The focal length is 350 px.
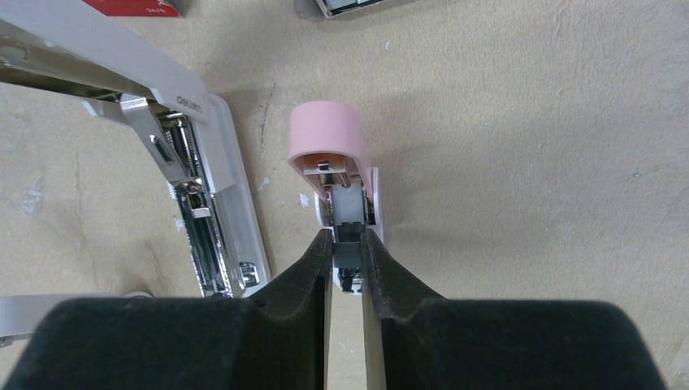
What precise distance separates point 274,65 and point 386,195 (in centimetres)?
8.0

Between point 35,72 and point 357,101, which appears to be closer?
point 35,72

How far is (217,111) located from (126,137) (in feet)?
0.19

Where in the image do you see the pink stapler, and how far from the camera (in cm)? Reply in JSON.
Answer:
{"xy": [327, 142], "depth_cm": 9.7}

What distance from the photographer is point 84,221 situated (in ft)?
0.64

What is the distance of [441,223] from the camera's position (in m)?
0.17

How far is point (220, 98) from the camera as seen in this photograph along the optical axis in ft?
0.54

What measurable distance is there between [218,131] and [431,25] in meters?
0.10

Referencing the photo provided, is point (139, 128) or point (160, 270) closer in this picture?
point (139, 128)

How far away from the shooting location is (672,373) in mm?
181

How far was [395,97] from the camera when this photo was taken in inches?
6.26

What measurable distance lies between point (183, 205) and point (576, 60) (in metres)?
0.18

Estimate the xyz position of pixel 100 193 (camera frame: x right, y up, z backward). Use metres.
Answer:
(-0.136, 0.004, -0.189)

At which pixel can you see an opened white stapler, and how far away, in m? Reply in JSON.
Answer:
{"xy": [214, 214], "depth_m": 0.155}

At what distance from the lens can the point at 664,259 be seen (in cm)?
16.5

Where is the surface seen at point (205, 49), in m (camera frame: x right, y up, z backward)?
(-0.068, 0.070, -0.162)

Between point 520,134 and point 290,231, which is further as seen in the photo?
point 290,231

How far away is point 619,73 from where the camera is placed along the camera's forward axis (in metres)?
0.15

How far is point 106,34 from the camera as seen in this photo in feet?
0.32
